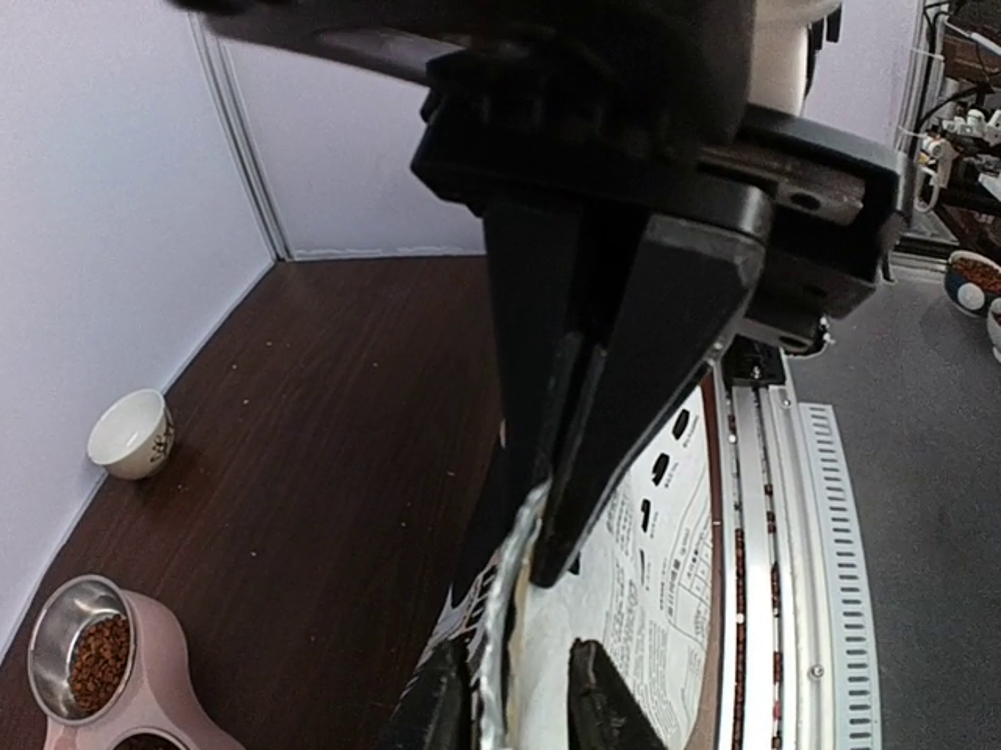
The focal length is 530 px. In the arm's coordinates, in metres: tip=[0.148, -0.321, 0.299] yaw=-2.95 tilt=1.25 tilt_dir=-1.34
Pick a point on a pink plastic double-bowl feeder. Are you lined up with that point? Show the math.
Pink plastic double-bowl feeder: pixel (154, 702)
Spot straight below the gripper: (519, 663)
Gap right in the picture ≈ -0.306 m
Gap up in the picture ≈ 0.015 m (as if seen from straight overhead; perspective puts the point's pixel below the landing spot)
Picture right, in the arm's axes = (cos(yaw), sin(yaw)) = (cos(-2.95), sin(-2.95)) = (-0.982, -0.190)
Picture up, in the arm's axes = (-sin(yaw), cos(yaw)) = (0.190, -0.982)
Move = gap right × picture right + gap up × picture up = -0.306 × (-0.982, -0.190) + 0.015 × (0.190, -0.982) = (0.303, 0.043) m
Goal = tip + move = (0.148, -0.321) + (0.303, 0.043) = (0.451, -0.278) m
Length of the move = √(0.303² + 0.043²) = 0.306 m
Lined up (within 0.02 m)? 0.306 ≥ 0.02, so no
